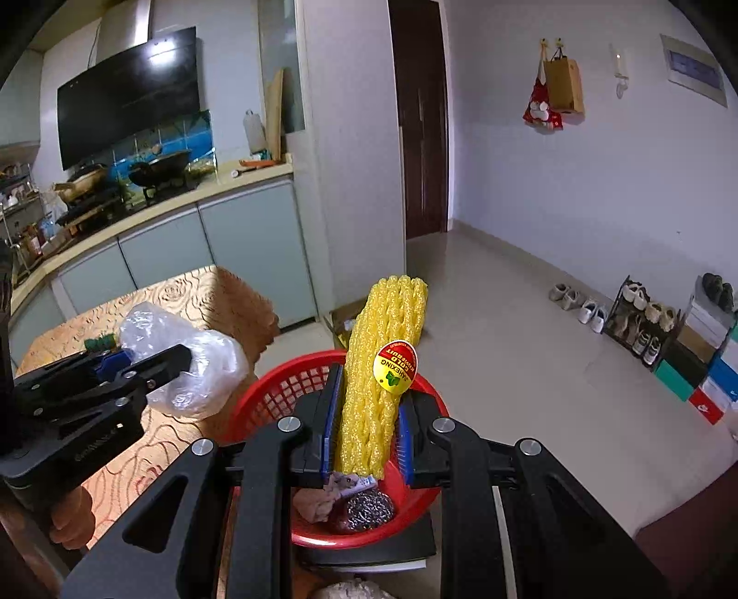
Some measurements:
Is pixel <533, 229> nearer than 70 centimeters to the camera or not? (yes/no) No.
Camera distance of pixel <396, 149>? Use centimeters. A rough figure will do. 86 centimeters.
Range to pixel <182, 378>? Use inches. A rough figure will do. 5 inches.
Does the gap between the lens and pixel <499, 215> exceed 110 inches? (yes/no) No.
